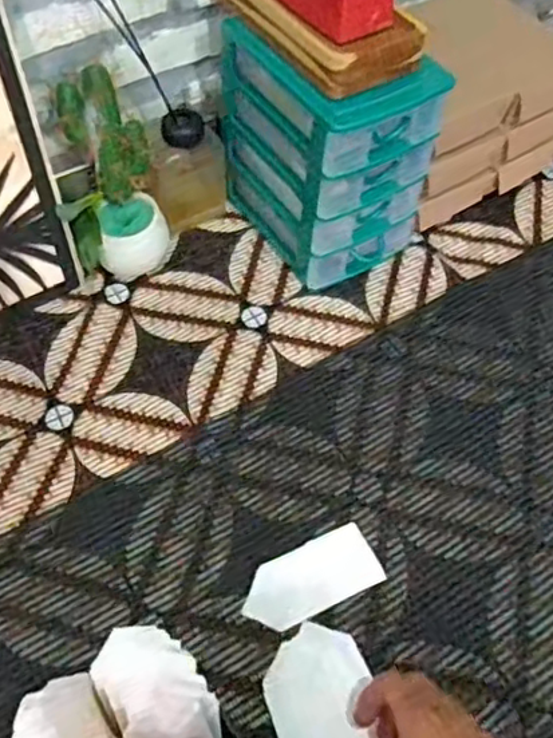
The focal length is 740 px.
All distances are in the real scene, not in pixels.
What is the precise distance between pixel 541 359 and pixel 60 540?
0.471 meters

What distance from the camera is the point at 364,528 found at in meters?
0.622

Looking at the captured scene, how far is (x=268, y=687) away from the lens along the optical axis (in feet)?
1.786

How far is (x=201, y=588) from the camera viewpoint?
590 millimetres

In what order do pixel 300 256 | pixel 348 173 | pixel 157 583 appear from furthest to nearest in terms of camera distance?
pixel 300 256 → pixel 348 173 → pixel 157 583

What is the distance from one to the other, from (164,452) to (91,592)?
132mm

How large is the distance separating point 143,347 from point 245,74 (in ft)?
0.905

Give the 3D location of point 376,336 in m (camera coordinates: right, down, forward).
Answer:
(0.098, -0.032, 0.736)

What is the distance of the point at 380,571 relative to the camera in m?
0.602

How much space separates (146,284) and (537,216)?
43.8 cm

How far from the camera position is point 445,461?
2.156 ft

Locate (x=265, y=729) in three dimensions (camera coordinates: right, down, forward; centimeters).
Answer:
(-0.8, 24.9, 53.2)

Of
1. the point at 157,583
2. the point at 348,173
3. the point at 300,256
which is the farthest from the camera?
the point at 300,256

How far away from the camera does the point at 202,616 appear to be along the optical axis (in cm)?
57.8

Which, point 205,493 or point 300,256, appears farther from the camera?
point 300,256

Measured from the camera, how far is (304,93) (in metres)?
0.622

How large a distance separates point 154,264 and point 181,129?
0.138 m

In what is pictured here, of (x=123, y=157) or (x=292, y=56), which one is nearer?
(x=292, y=56)

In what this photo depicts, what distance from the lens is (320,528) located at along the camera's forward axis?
2.034ft

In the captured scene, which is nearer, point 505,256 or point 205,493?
point 205,493

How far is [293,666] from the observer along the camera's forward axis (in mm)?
552

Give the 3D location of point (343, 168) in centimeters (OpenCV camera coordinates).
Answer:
(5.8, -17.5, 64.1)

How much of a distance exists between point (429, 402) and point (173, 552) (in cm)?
26.8
